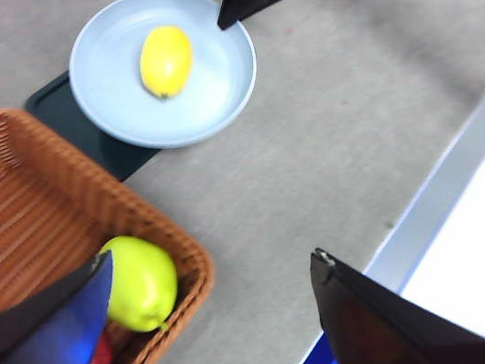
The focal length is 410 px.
<question>Should the lemon be moved right in order to line up with the stationary gripper?</question>
<answer>yes</answer>
<question>To come in line with the gripper, should the brown wicker basket @ (x=16, y=207) be moved right or left in this photo?</question>
<answer>right</answer>
<question>The lemon is the goal: which vertical direction on screen gets the brown wicker basket @ (x=16, y=207) there?</question>
<answer>up</answer>
<question>Will moving the gripper forward by 200 millimeters undershoot the brown wicker basket @ (x=16, y=207) at the fingertips?</question>
<answer>yes</answer>
